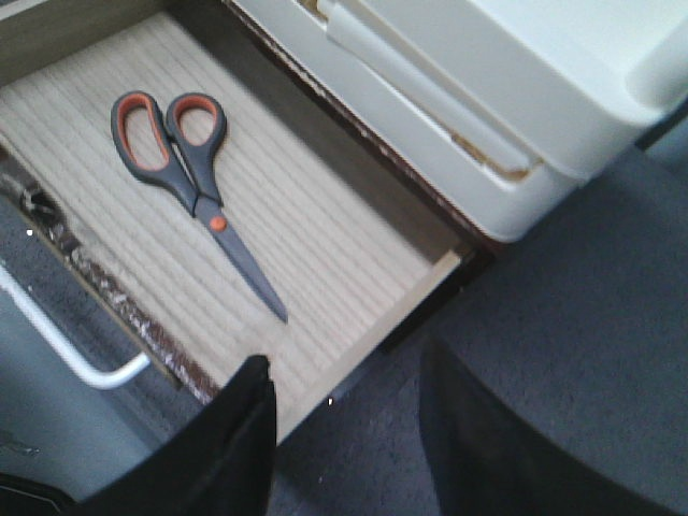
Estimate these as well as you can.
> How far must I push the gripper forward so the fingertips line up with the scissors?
25.0 centimeters.
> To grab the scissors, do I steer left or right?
Left.
